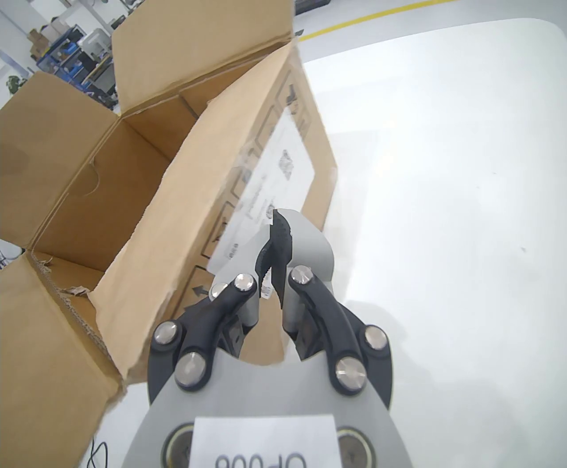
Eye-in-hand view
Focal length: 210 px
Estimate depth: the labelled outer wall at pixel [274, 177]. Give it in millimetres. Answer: 157 mm.
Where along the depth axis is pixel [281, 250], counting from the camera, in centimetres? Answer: 11.1 cm.
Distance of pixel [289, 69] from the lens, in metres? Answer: 0.153 m.
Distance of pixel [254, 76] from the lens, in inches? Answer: 6.5 in.
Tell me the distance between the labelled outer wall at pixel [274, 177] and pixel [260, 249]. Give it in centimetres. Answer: 6.9 cm.
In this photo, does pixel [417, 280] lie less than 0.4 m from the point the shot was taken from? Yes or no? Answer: Yes.
